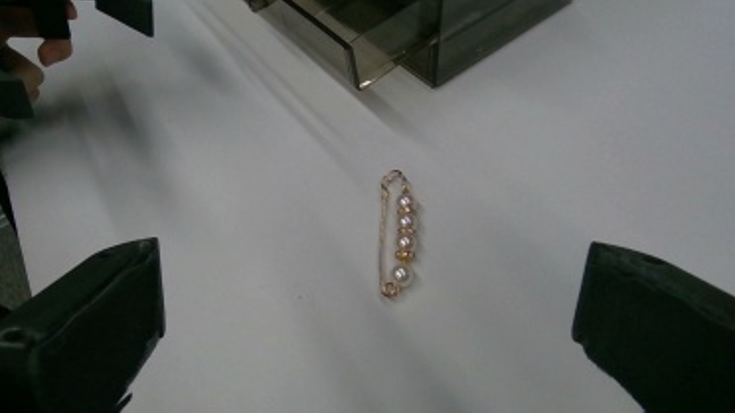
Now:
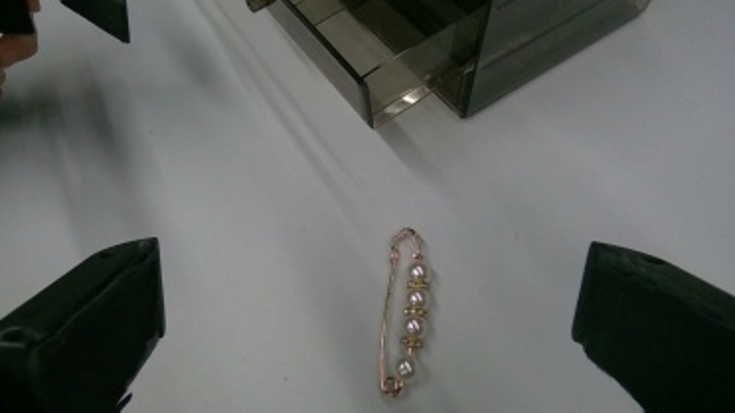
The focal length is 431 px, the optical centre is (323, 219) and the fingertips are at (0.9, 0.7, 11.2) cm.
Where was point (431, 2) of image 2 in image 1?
out of view
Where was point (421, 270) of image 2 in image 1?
[408, 200]
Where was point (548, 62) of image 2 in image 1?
[499, 41]
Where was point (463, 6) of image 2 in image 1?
out of view
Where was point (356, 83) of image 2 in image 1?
[343, 49]
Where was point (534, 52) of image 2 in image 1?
[486, 30]
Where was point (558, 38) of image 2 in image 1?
[504, 19]
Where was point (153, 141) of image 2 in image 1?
[170, 126]
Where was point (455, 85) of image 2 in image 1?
[423, 57]
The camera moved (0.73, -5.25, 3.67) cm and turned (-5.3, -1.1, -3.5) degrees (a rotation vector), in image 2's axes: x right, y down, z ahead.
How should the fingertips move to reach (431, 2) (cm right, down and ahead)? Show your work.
In image 1: out of view, so can't triangulate
Depth by eye ≈ 23.8 cm
Right of the camera = (x - centre x) · depth / focal length = (431 - 323) · 23.8 / 431 = 6.0 cm
Down from the camera = (y - centre y) · depth / focal length = (2 - 219) · 23.8 / 431 = -12.0 cm
Offset = (right, down, depth) - fingertips = (6.0, -12.0, 23.8) - (0.9, 0.7, 11.2) = (5.1, -12.7, 12.6) cm
Is that point where the fingertips would close? no
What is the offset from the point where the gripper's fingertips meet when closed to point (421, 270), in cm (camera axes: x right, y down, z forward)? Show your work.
In image 1: (408, 200)
Lens distortion: small
Corrected for the turn = (408, 200) rotated by (5.3, 1.1, 3.5) degrees = (420, 165)
Parallax in y = 165 - 270 = -105 px
Pixels from centre = 165 - 219 = -54 px
Depth = (focal length · move down - pixels from centre · move ahead) / parallax = (431 · (-5.25) - (-54) · 3.67) / (-105) = (-2262.75 - (-198.18)) / (-105) = -2064.57 / (-105) = 19.7 cm
Right of the camera = (x - centre x) · depth / focal length = (421 - 323) · 19.7 / 431 = 4.5 cm
Down from the camera = (y - centre y) · depth / focal length = (270 - 219) · 19.7 / 431 = 2.3 cm
Offset = (right, down, depth) - fingertips = (4.5, 2.3, 19.7) - (0.9, 0.7, 11.2) = (3.6, 1.6, 8.5) cm
Is that point where the fingertips would close? no
